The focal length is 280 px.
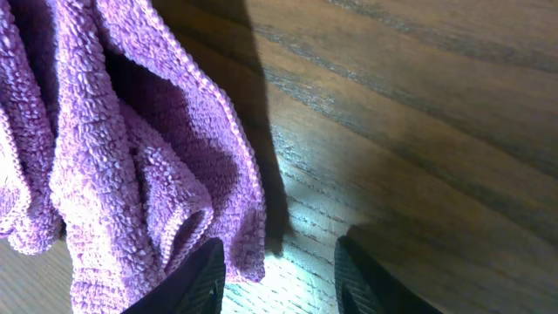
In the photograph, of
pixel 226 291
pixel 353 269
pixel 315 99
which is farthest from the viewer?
pixel 226 291

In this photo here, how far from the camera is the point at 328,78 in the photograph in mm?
92

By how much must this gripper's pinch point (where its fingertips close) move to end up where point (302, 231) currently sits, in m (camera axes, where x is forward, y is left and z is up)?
(0.008, -0.010, 0.007)

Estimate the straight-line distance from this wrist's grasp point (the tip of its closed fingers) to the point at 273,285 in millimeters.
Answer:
22

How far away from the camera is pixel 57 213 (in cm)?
13.6

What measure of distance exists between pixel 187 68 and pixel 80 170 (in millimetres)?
50

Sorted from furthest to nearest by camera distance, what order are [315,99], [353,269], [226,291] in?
[226,291], [315,99], [353,269]

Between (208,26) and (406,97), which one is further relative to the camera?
(208,26)

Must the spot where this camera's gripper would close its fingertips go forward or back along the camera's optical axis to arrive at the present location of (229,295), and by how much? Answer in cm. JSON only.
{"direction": "forward", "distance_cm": 2.4}

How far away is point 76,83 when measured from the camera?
0.297ft

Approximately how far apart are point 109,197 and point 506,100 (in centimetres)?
12.3

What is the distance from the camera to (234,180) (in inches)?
4.10

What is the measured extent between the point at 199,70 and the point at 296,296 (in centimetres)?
8.8

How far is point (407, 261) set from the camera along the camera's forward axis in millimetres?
90

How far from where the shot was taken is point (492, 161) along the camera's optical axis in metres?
0.078

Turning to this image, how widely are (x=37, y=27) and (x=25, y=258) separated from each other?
151 millimetres

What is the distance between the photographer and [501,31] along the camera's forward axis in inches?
2.89

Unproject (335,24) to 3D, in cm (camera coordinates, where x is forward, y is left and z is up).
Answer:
(8.9, -1.9, 4.1)

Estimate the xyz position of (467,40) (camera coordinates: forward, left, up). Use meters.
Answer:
(0.076, -0.052, 0.031)

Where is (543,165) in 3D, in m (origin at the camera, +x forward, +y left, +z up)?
(0.074, -0.070, -0.003)

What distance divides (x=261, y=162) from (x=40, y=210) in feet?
0.353

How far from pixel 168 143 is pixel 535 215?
11.9 cm

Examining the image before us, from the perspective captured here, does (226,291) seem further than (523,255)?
Yes

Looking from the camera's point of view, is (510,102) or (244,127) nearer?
(510,102)

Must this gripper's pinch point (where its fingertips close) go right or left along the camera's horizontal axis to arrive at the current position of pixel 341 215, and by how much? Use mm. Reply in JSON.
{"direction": "right", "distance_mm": 22}

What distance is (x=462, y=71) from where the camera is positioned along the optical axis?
0.255ft

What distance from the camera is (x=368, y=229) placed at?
3.68 inches
